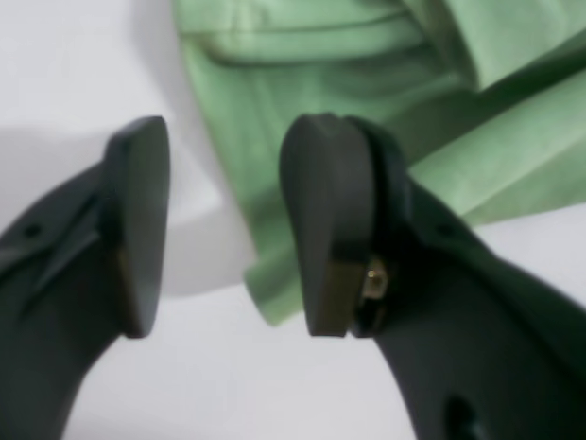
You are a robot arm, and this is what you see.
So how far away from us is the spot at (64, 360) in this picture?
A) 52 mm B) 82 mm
B) 82 mm
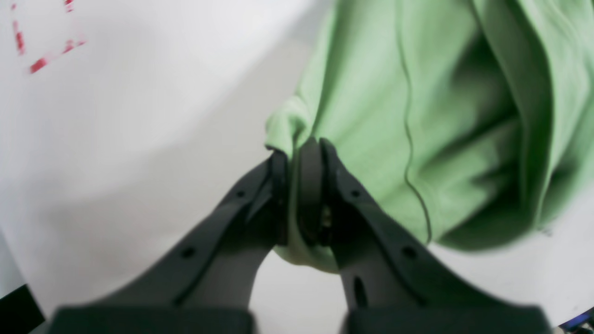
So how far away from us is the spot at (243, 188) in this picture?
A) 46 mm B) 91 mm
B) 91 mm
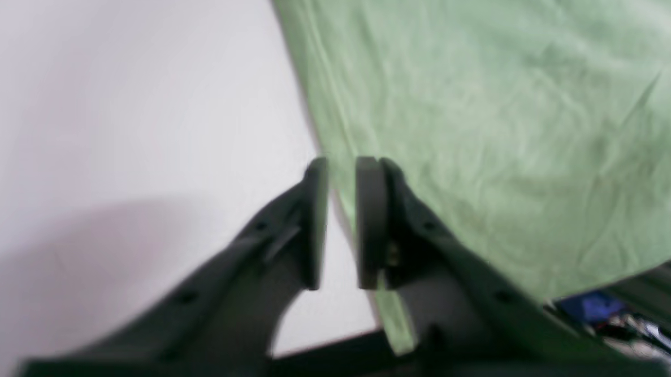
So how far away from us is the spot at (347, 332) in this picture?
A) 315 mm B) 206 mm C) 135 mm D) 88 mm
B) 206 mm
